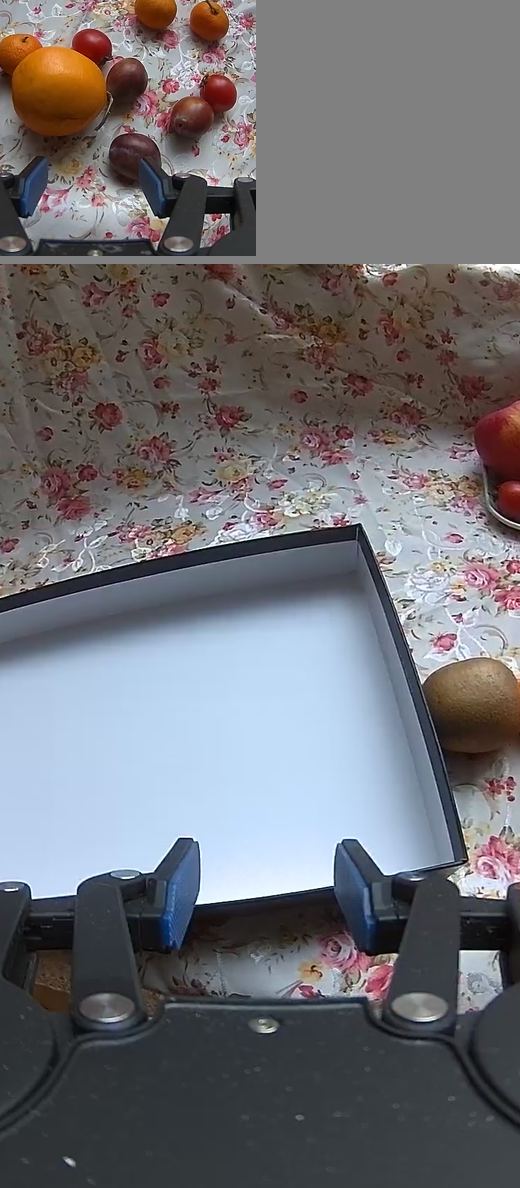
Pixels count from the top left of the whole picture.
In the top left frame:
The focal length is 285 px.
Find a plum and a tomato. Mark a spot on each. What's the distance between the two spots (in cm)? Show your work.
Plum: pixel (127, 80), depth ~ 22.2 cm
Tomato: pixel (92, 46), depth ~ 23.9 cm
Gap in the image plane ~ 4.1 cm
Depth gap = 23.9 - 22.2 = 1.7 cm
Straight-line distance = sqrt(gap in the image plane**2 + depth gap**2) = sqrt(4.1**2 + 1.7**2) = 4.4 cm
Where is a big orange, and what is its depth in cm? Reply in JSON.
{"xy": [59, 91], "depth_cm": 18.3}
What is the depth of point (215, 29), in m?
0.263
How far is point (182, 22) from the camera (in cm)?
29.0
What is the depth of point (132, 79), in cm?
22.3
